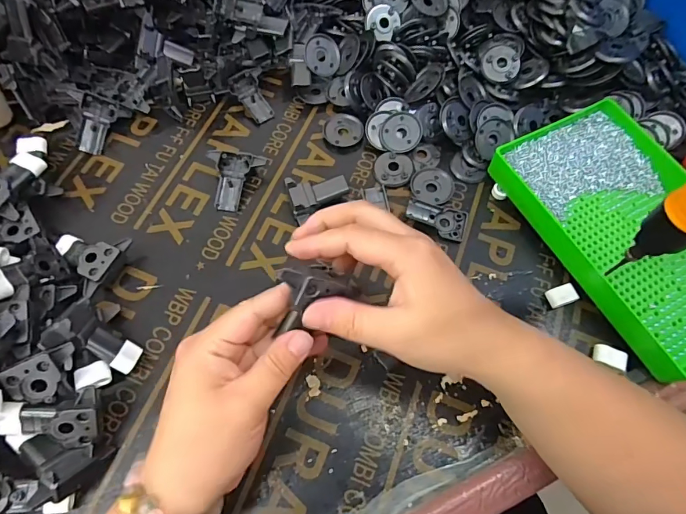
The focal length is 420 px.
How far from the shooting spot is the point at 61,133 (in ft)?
1.451

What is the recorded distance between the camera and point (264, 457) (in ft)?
1.060

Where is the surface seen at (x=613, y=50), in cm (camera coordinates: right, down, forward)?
(27.3, -20.9, 42.1)

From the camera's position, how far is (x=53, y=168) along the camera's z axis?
42.2 centimetres

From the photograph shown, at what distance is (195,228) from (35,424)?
0.196 metres

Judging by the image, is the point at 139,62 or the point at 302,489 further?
the point at 139,62

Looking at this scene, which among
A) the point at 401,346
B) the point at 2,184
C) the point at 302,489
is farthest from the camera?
the point at 2,184

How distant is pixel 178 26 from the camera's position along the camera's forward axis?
48.0 centimetres

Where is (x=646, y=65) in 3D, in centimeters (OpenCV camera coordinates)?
(32.9, -20.8, 45.2)

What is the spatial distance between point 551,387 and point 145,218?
371mm

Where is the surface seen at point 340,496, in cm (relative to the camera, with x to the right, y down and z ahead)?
(-0.2, 18.0, 31.3)

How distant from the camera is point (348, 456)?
0.325 meters

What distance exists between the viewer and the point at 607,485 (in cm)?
26.9

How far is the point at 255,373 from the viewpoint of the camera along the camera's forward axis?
0.807ft

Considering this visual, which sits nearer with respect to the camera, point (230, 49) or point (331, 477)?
point (331, 477)

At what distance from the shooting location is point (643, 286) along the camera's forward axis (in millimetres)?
374

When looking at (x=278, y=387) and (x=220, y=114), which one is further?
(x=220, y=114)

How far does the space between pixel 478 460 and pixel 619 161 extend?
318 mm

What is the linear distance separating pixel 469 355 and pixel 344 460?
0.468 feet

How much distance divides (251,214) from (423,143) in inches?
7.66

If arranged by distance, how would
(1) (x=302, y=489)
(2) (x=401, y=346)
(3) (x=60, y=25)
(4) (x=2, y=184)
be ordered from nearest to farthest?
1. (2) (x=401, y=346)
2. (1) (x=302, y=489)
3. (4) (x=2, y=184)
4. (3) (x=60, y=25)

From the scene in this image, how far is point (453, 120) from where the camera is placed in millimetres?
424

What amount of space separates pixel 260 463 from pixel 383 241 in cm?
20.3
